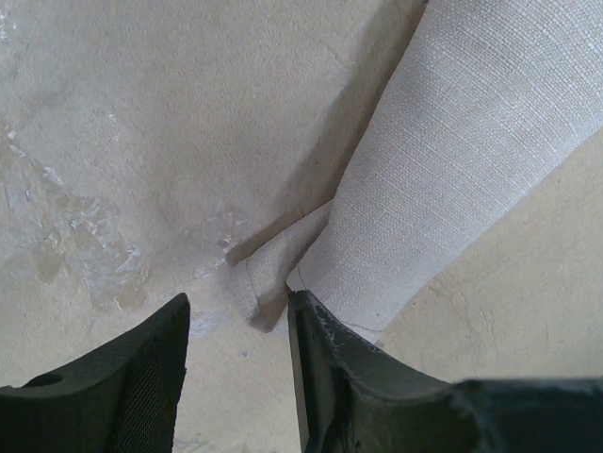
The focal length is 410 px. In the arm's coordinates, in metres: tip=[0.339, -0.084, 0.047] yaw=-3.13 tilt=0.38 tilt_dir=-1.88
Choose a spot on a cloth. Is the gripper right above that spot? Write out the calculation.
Cloth: pixel (517, 73)
Going straight down, the gripper lands at: (239, 250)
Offset right in the picture ~ 0.087 m
Offset up in the picture ~ 0.077 m
Picture right, in the arm's axes = (cos(yaw), sin(yaw)) = (cos(-3.13), sin(-3.13)) = (-1.000, -0.012)
Picture up, in the arm's axes = (-sin(yaw), cos(yaw)) = (0.012, -1.000)
Move = offset right * picture right + offset up * picture up = 0.087 * (-1.000, -0.012) + 0.077 * (0.012, -1.000) = (-0.086, -0.078) m
New position = tip + move = (0.339, -0.084) + (-0.086, -0.078) = (0.253, -0.162) m
Length of the move = sqrt((-0.086)**2 + (-0.078)**2) = 0.116 m
Lined up (within 0.02 m)? 0.116 >= 0.02, so no
